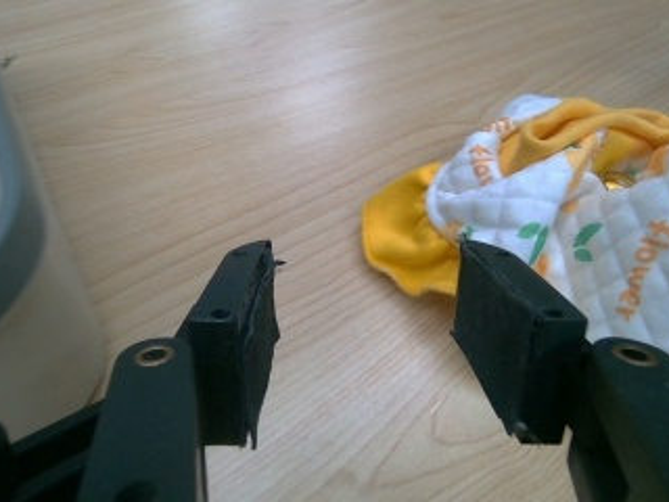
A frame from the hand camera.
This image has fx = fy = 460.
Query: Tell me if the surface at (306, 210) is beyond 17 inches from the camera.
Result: no
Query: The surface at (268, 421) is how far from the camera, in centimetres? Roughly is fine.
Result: 17 centimetres
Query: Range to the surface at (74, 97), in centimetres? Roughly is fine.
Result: 27 centimetres
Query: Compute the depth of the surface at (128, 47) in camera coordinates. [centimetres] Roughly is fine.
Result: 31 centimetres
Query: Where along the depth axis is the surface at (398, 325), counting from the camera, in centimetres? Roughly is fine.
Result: 19 centimetres
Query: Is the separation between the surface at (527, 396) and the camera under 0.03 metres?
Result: no
